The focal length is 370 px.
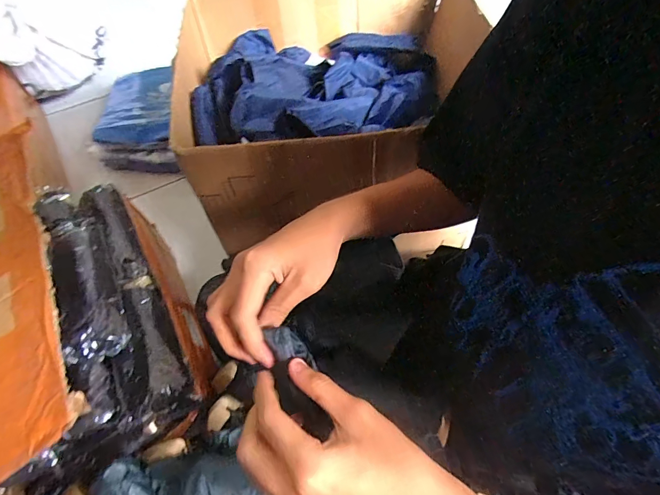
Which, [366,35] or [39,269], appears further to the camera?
[366,35]

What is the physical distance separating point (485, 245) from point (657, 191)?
0.152 m

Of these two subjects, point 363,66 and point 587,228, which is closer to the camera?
point 587,228

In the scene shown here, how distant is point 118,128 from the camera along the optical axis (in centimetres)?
78.6

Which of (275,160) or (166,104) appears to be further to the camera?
(166,104)

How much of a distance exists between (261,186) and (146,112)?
52.6 centimetres

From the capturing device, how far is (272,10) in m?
0.631

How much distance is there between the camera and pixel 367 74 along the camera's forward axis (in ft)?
2.186

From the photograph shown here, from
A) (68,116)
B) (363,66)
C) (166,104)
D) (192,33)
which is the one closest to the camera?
(192,33)

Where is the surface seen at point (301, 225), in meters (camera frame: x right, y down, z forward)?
(-0.024, -0.018, 0.305)

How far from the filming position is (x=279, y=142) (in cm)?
41.2

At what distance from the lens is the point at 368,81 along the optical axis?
0.667 metres

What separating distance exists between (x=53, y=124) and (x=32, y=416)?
3.015ft

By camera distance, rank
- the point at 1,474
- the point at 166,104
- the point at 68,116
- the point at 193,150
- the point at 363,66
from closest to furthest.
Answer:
the point at 1,474 → the point at 193,150 → the point at 363,66 → the point at 166,104 → the point at 68,116

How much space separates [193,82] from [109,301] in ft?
1.119

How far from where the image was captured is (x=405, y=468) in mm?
213

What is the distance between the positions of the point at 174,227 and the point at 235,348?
60.5cm

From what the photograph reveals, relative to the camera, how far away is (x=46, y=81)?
2.768 feet

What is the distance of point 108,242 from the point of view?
48.4 cm

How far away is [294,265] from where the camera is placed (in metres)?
0.283

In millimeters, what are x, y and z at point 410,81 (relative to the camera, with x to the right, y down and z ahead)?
(135, -279, 616)

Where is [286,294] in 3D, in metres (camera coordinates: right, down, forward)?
(-0.034, 0.036, 0.284)

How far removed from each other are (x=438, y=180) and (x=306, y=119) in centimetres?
24.6
